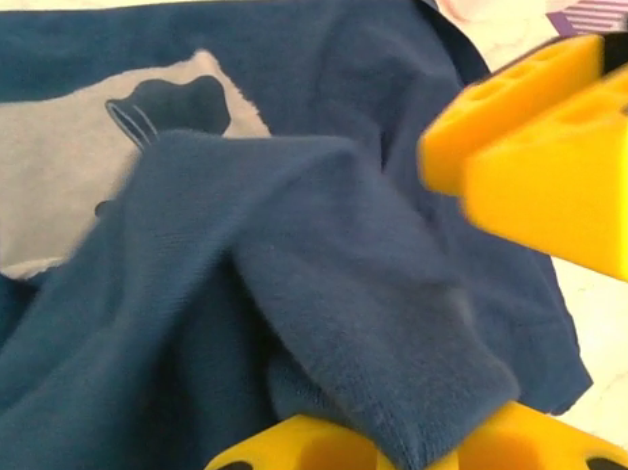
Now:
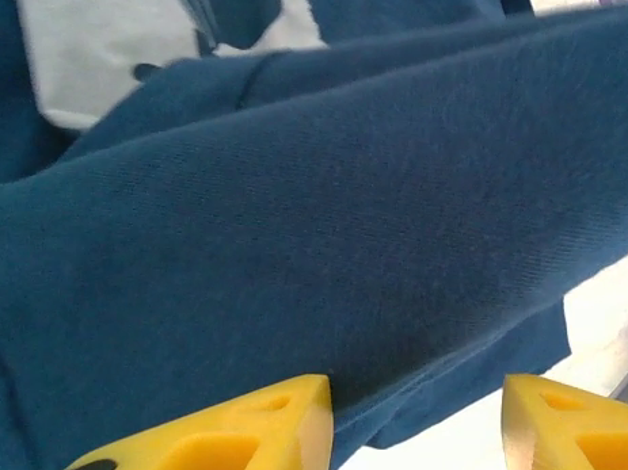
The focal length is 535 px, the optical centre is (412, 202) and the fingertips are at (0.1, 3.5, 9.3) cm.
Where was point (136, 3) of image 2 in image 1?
[90, 151]
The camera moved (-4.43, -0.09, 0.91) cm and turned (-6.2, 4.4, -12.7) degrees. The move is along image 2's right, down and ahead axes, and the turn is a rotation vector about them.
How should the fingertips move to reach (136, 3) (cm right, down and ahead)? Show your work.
Same point in image 1: (90, 151)
Lens distortion: small
Corrected for the turn = (90, 151) rotated by (6.2, -4.4, 12.7) degrees = (50, 8)
Disparity in x = 50 − 136 = -86 px
Pixels from centre = 50 − 412 = -362 px
Depth = (focal length × move right − pixels from centre × move ahead) ÷ disparity = (535 × (-4.43) − (-362) × 0.91) ÷ (-86) = (-2370.05 − (-329.42)) ÷ (-86) = -2040.63 ÷ (-86) = 23.7 cm
Right of the camera ≈ -12.4 cm
Down from the camera ≈ -8.9 cm
Offset = (right, down, depth) − fingertips = (-12.4, -8.9, 23.7) − (0.1, 3.5, 9.3) = (-12.5, -12.4, 14.4) cm
Between the fingers? no
